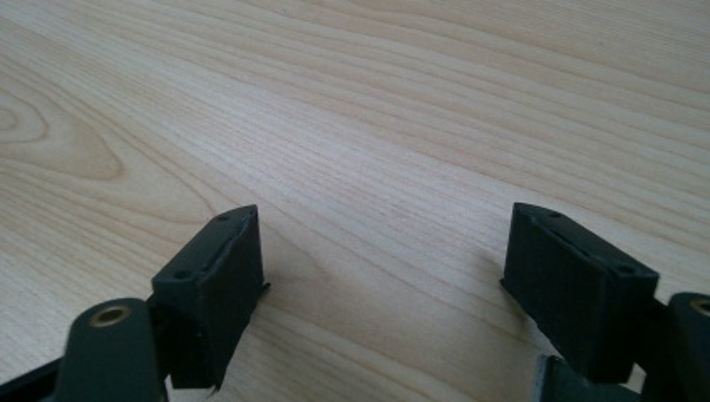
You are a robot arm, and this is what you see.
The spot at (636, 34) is 0.0 inches above the work surface.
